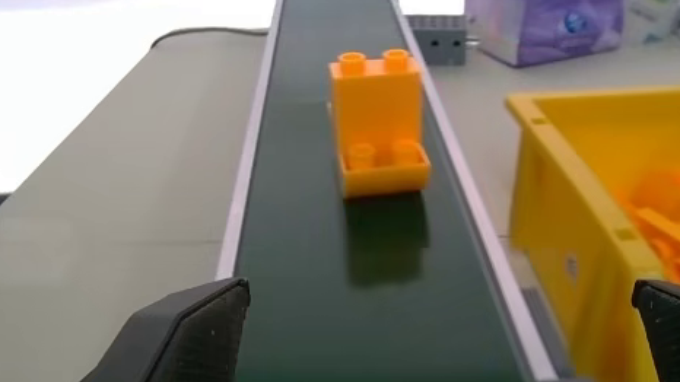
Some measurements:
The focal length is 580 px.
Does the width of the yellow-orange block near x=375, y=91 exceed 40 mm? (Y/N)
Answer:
N
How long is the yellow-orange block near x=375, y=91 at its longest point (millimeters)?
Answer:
46 mm
